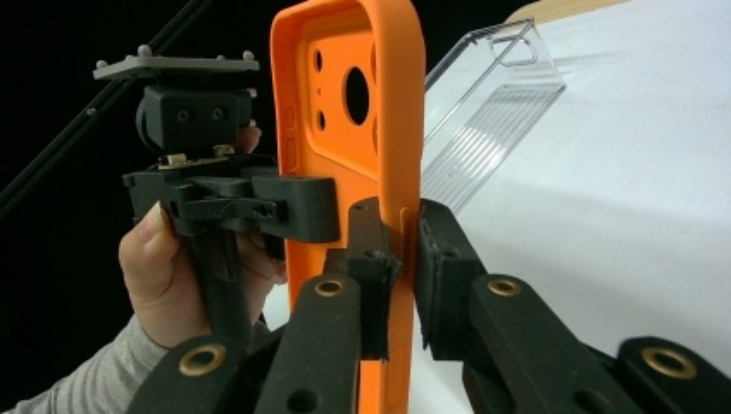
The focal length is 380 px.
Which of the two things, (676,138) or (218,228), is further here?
(676,138)

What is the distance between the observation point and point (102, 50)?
799 mm

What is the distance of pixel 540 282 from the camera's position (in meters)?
0.236

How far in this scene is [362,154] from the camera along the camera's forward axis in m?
0.106

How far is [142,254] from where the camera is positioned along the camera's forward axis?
171mm

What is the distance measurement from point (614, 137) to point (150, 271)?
0.309m

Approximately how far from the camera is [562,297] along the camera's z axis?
0.720 feet

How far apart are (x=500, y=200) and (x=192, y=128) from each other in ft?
0.766

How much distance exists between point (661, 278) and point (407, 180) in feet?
0.608

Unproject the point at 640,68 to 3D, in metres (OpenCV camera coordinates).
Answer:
(0.219, -0.110, 0.296)

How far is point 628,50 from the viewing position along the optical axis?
1.042 feet

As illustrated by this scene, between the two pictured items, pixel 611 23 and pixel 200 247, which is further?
pixel 611 23

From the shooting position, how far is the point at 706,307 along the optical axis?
6.72 inches

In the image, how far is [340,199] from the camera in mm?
136

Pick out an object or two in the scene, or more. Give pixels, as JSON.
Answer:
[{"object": "clear plastic box", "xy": [488, 111]}]

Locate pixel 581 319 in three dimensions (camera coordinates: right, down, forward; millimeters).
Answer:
(119, 62, 204)

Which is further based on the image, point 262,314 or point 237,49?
point 237,49

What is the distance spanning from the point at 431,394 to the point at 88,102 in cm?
92.8
